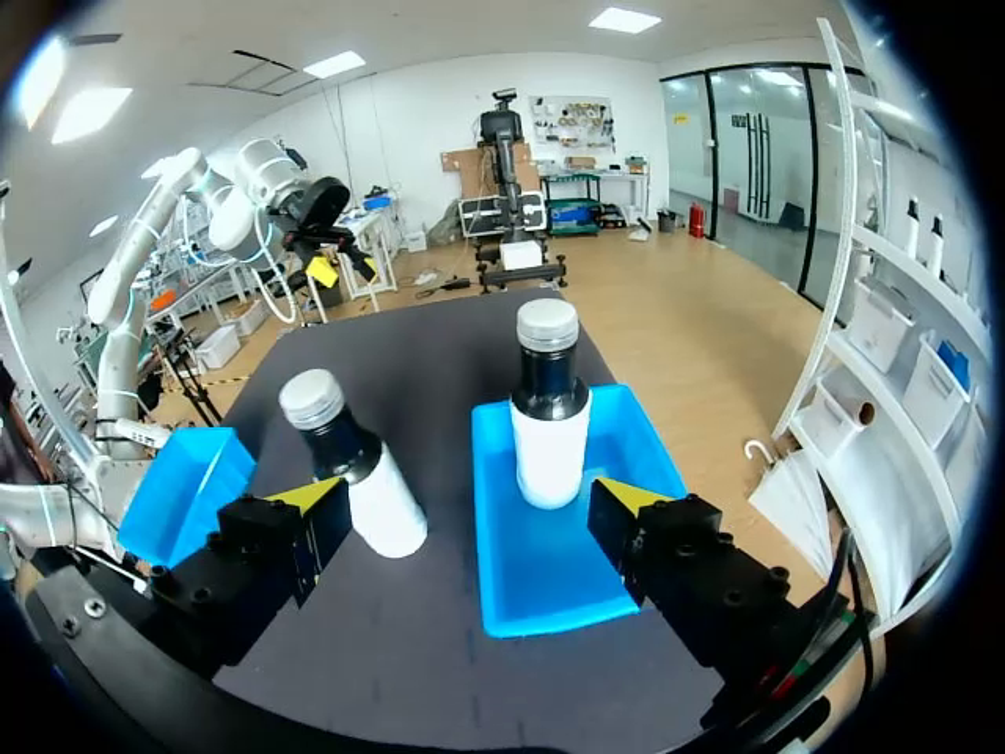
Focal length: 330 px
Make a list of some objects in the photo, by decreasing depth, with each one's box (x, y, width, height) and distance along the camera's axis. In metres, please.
1. white storage bin: [404, 231, 23, 22]; 3.769 m
2. cardboard box: [441, 143, 99, 55]; 3.367 m
3. white pegboard: [529, 96, 87, 53]; 3.247 m
4. red fire extinguisher: [689, 203, 16, 36]; 3.108 m
5. white storage bin: [231, 300, 34, 38]; 2.674 m
6. white storage bin: [196, 325, 44, 44]; 2.239 m
7. blue plastic tray: [471, 385, 215, 253]; 0.252 m
8. black and white bottle: [280, 369, 147, 189]; 0.236 m
9. black and white bottle: [510, 298, 82, 211]; 0.229 m

